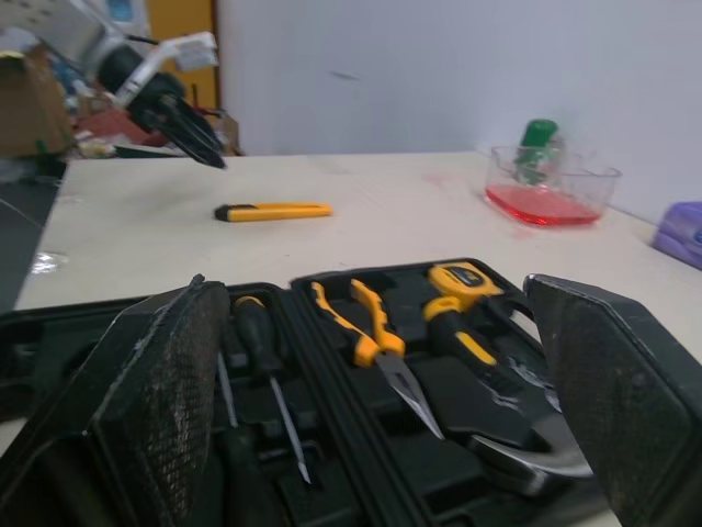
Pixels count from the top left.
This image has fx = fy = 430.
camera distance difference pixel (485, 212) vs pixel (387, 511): 43 cm
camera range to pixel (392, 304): 34 cm
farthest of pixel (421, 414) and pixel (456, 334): pixel (456, 334)
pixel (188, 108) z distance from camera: 45 cm
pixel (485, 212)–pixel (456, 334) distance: 36 cm
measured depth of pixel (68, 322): 29 cm
